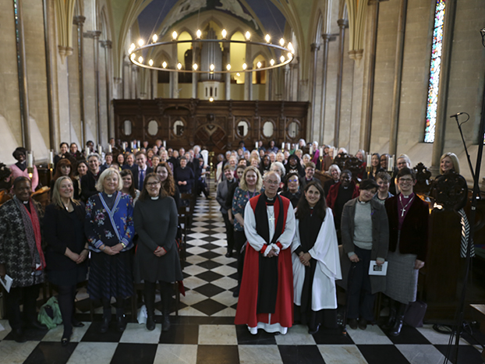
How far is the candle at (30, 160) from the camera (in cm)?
535.2
